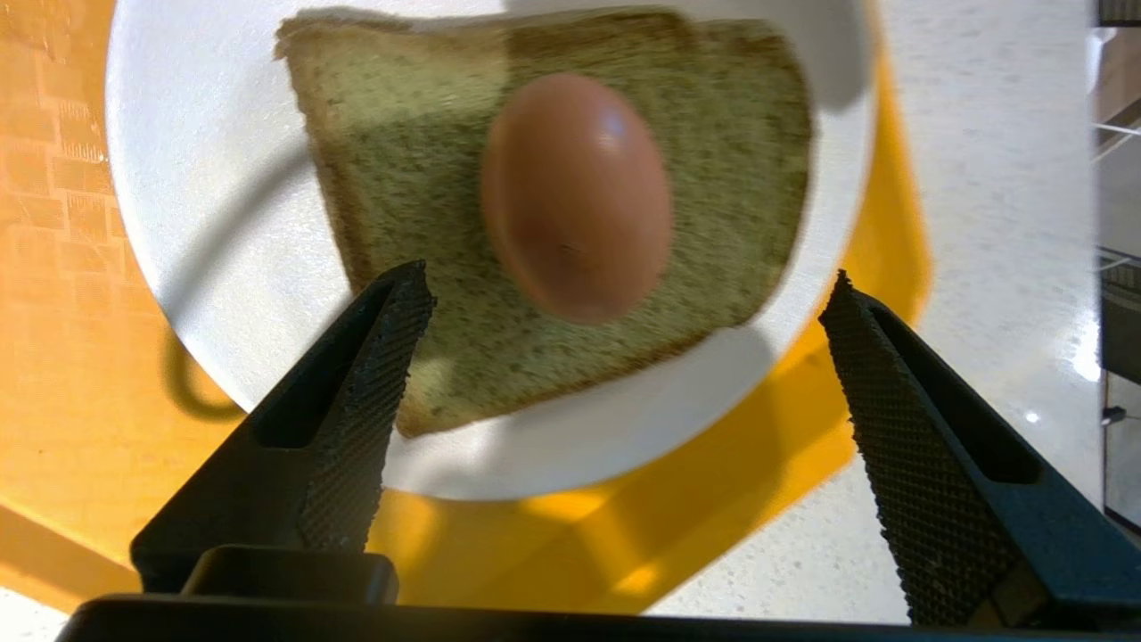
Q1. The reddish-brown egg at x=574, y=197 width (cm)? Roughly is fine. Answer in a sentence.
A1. A gripper closing on the reddish-brown egg at x=574, y=197 needs an opening of about 4 centimeters.

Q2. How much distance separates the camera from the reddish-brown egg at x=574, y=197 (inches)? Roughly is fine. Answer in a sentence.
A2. From where the picture was taken, the reddish-brown egg at x=574, y=197 is about 5 inches away.

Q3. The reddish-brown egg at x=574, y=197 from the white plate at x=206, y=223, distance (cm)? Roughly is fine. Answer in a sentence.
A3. Measured point to point, the reddish-brown egg at x=574, y=197 and the white plate at x=206, y=223 are 9 centimeters apart.

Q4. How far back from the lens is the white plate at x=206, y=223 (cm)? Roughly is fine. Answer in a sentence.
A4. The white plate at x=206, y=223 is at a depth of 14 centimeters.

